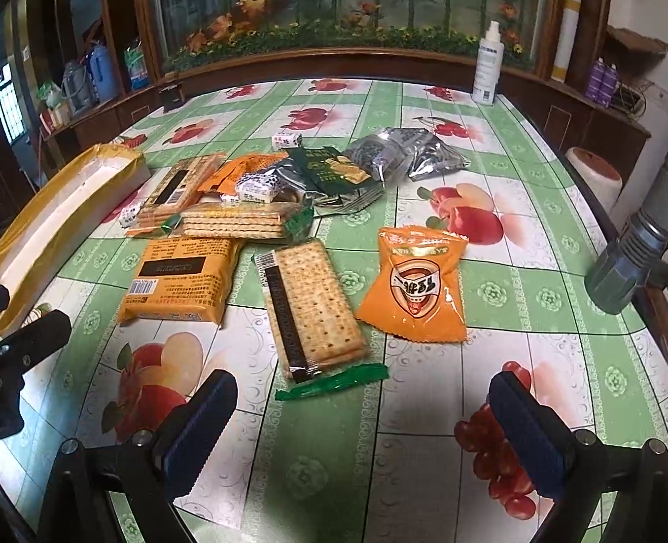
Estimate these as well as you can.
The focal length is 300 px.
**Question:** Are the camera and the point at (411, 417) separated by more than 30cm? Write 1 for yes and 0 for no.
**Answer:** 0

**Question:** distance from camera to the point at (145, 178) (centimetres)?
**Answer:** ~32.7cm

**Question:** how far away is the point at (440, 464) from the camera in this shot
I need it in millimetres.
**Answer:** ~123mm

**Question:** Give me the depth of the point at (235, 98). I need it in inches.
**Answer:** ~20.8in

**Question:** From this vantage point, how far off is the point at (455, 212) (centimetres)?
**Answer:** ~24.5cm

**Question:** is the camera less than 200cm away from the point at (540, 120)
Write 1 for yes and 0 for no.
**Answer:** 1

